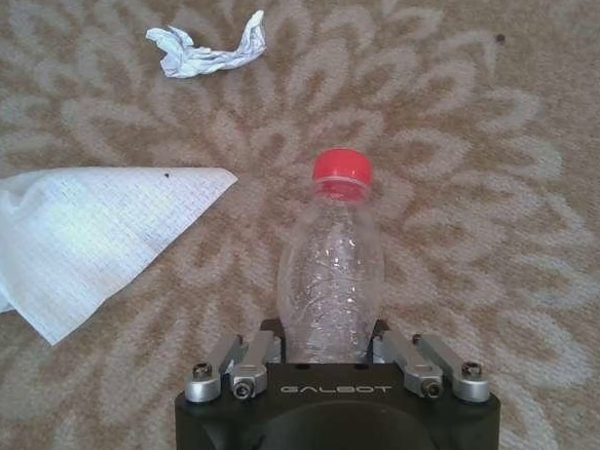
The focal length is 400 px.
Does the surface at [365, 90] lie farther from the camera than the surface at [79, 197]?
yes
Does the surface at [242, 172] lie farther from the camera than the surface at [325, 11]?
no
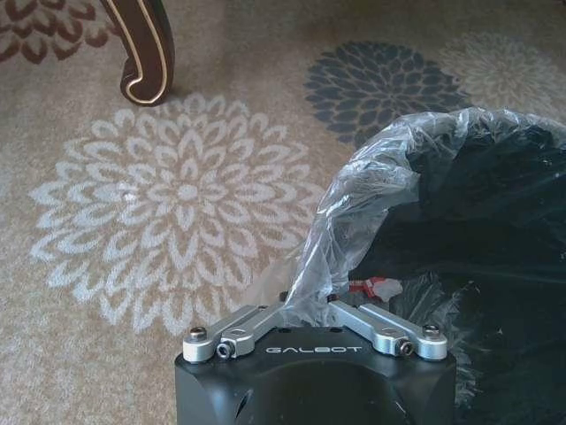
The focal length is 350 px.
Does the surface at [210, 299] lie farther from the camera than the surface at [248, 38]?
no
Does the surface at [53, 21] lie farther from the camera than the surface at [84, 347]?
yes
